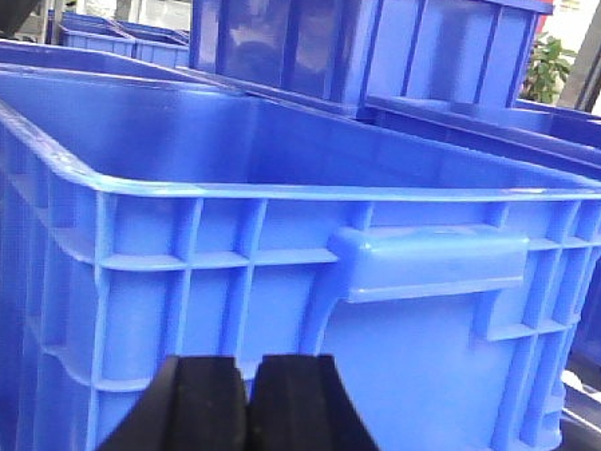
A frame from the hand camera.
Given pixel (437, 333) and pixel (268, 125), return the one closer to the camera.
Pixel (437, 333).
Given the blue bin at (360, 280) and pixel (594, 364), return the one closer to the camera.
The blue bin at (360, 280).
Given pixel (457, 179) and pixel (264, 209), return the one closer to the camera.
Pixel (264, 209).
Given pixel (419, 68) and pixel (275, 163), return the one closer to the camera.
Pixel (275, 163).
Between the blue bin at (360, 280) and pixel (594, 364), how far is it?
426 millimetres.
